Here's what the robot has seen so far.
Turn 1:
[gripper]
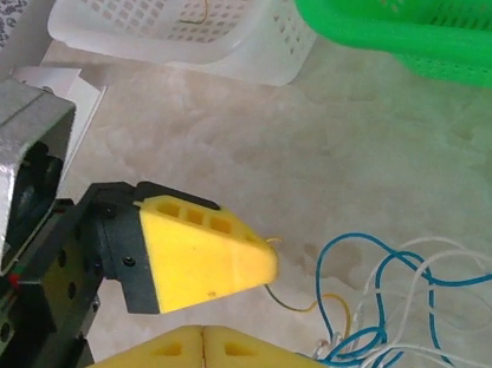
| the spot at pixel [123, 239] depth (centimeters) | 19.6 |
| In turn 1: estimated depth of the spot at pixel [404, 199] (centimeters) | 29.2 |
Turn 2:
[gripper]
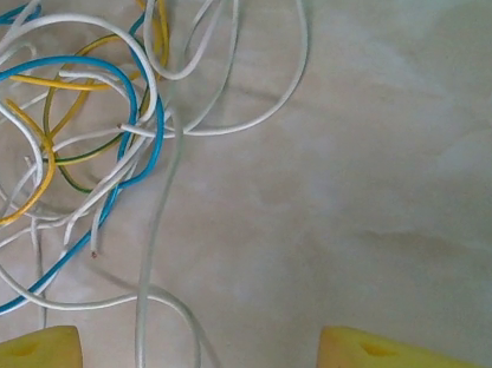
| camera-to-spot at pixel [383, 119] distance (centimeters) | 12.4 |
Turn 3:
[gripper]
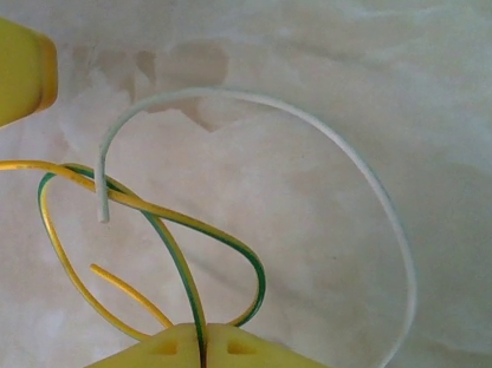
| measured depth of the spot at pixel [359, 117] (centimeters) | 11.9 |
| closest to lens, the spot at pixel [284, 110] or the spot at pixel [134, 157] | spot at pixel [284, 110] |
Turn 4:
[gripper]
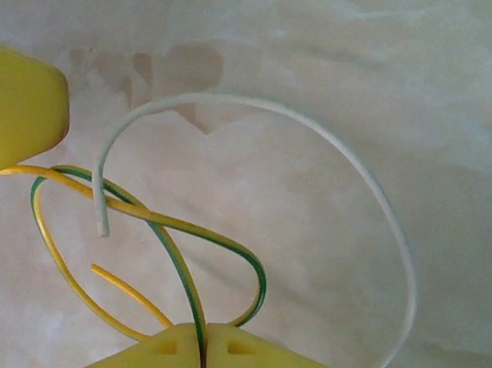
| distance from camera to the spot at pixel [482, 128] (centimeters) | 10.6 |
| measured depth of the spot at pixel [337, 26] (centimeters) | 12.6 |
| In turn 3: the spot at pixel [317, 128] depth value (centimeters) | 12.4 |
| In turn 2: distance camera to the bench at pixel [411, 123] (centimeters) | 12.2 |
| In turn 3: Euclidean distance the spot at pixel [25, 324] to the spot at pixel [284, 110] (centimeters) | 12.1 |
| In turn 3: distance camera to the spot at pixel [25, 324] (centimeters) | 16.4 |
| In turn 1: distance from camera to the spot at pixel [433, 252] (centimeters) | 27.3 |
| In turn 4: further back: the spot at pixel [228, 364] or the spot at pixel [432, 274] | spot at pixel [432, 274] |
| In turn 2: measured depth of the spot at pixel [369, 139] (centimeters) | 12.5 |
